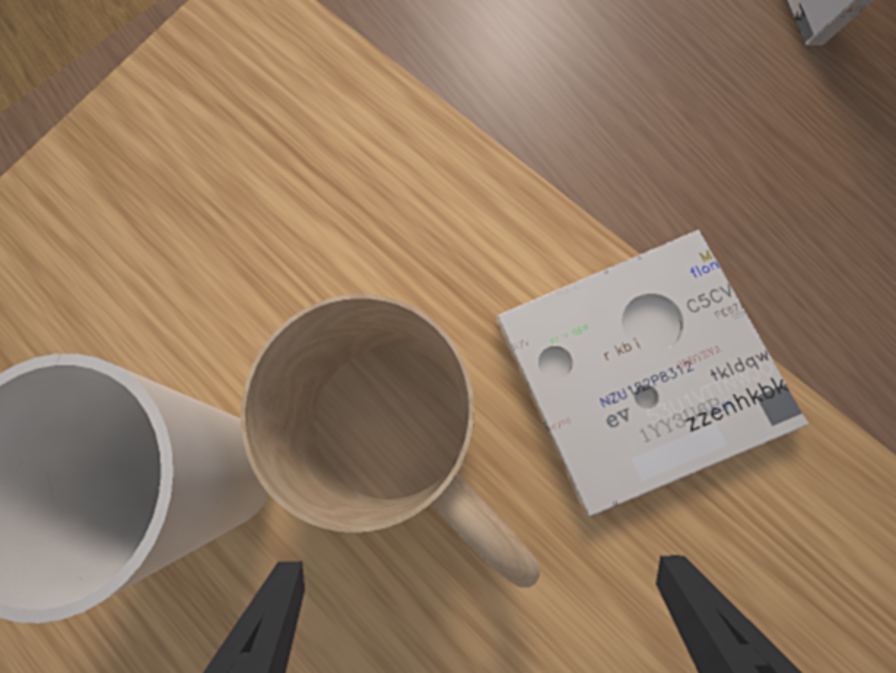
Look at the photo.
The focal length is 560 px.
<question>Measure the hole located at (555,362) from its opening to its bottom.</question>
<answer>0.5 centimeters</answer>
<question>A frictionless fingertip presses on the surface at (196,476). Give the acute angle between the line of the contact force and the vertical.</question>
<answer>84°</answer>
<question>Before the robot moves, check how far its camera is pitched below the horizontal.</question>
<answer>77°</answer>
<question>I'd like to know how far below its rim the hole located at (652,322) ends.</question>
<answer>0.5 centimeters</answer>
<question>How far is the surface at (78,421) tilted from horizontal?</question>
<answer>84°</answer>
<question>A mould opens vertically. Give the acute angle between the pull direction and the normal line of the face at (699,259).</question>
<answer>0°</answer>
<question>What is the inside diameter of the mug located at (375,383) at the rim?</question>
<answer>6.7 centimeters</answer>
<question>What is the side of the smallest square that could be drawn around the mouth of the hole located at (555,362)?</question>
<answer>1.3 centimeters</answer>
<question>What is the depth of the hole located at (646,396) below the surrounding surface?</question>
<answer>0.6 centimeters</answer>
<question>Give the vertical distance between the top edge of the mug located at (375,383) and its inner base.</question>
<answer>6.1 centimeters</answer>
